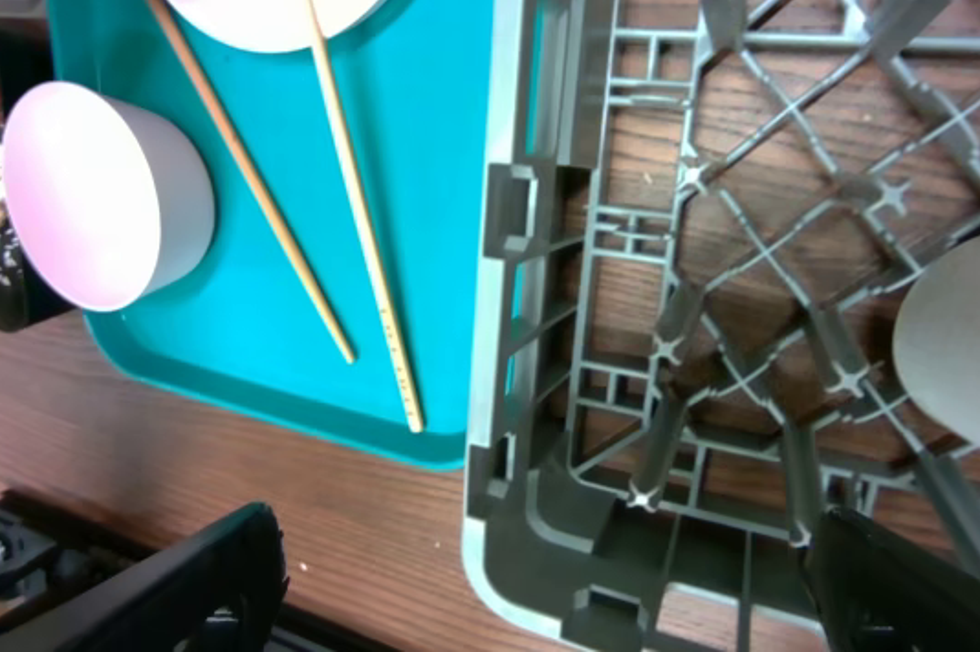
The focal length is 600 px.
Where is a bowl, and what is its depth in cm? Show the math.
Location: (108, 193)
Edge pixels: (52, 83), (155, 290)
Apparent size = √((155 - 52)² + (290 - 83)²) = 231 px
Physical size ≈ 11.4 cm
Depth = focal length × physical size / apparent size = 600 × 11.4 / 231 = 29.6 cm
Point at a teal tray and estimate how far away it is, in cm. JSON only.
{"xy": [224, 339], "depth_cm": 36.5}
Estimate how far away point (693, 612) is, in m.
0.223
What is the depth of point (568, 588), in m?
0.227
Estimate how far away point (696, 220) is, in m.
0.254
